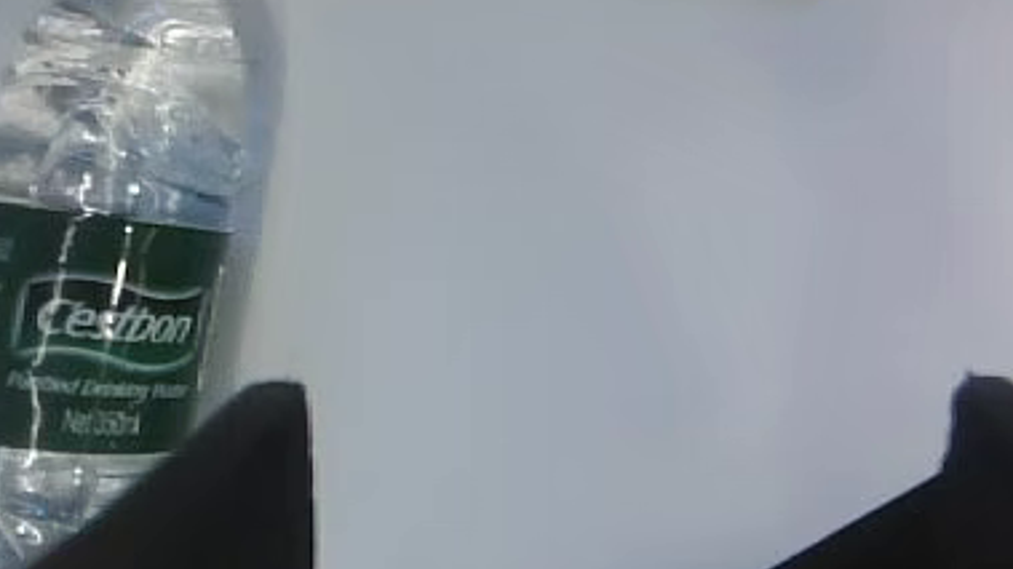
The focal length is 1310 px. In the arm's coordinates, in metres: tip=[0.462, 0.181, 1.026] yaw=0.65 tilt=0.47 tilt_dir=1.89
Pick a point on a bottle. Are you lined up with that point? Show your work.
Bottle: pixel (113, 158)
Going straight down, the gripper lands at: (475, 303)
Offset right in the image ≈ -0.087 m
Offset up in the image ≈ 0.037 m
Image right, in the arm's axes = (cos(yaw), sin(yaw)) = (cos(0.65), sin(0.65)) = (0.796, 0.605)
Image up, in the arm's axes = (-sin(yaw), cos(yaw)) = (-0.605, 0.796)
Move = offset right × image right + offset up × image up = -0.087 × (0.796, 0.605) + 0.037 × (-0.605, 0.796) = (-0.092, -0.023) m
New position = tip + move = (0.462, 0.181) + (-0.092, -0.023) = (0.370, 0.158) m
Length of the move = √((-0.092)² + (-0.023)²) = 0.095 m
Lined up (within 0.02 m)? 0.095 ≥ 0.02, so no
